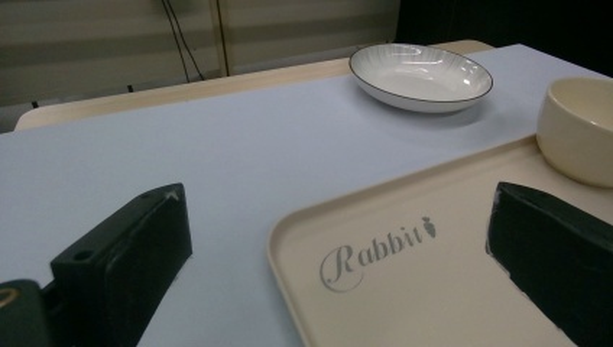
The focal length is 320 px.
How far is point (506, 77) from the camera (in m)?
0.464
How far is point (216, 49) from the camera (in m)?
1.391
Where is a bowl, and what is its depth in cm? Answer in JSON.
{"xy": [422, 78], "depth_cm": 43.9}
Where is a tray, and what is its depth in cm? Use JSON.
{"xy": [422, 292], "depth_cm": 20.3}
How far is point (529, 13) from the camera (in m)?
0.846
